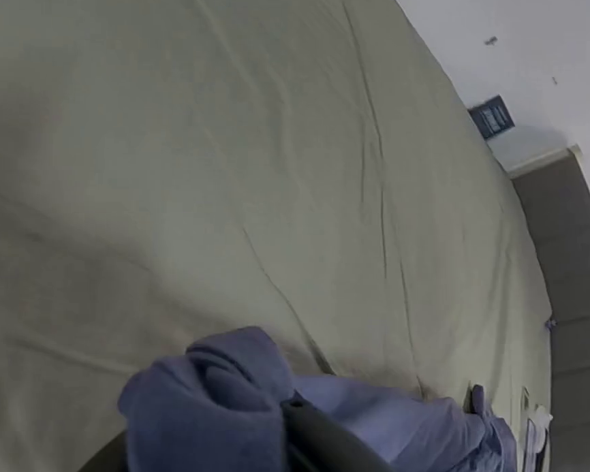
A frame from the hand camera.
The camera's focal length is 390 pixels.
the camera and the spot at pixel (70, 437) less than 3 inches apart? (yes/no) no
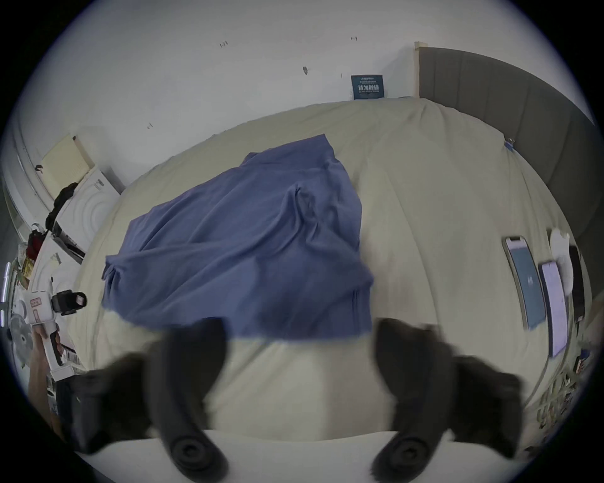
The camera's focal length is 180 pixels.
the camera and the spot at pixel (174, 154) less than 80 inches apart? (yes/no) yes
